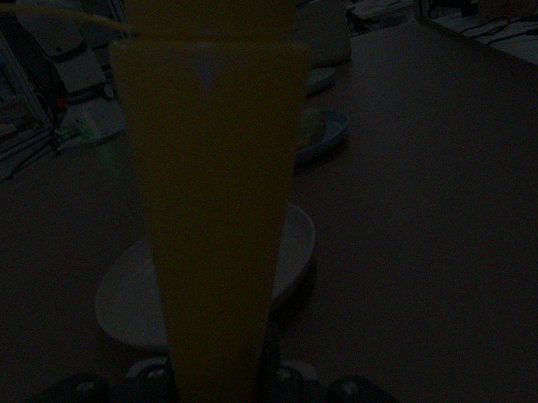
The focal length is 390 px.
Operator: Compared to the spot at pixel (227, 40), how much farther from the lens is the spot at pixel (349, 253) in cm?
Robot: Approximately 26.9 centimetres
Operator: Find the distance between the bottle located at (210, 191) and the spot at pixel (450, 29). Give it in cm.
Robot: Approximately 124.9 centimetres
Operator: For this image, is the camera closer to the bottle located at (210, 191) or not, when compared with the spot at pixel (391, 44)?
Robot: Yes
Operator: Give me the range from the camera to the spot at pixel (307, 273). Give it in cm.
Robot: Approximately 32.2 centimetres
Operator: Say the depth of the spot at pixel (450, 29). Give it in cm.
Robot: Approximately 110.4 centimetres
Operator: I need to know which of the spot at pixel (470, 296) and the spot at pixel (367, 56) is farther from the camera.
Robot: The spot at pixel (367, 56)
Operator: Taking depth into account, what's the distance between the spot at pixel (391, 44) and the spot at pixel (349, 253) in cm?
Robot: Approximately 100.5 centimetres
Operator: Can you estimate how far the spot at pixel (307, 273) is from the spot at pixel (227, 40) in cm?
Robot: Approximately 27.5 centimetres
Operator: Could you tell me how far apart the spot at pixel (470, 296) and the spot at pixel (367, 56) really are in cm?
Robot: Approximately 97.5 centimetres
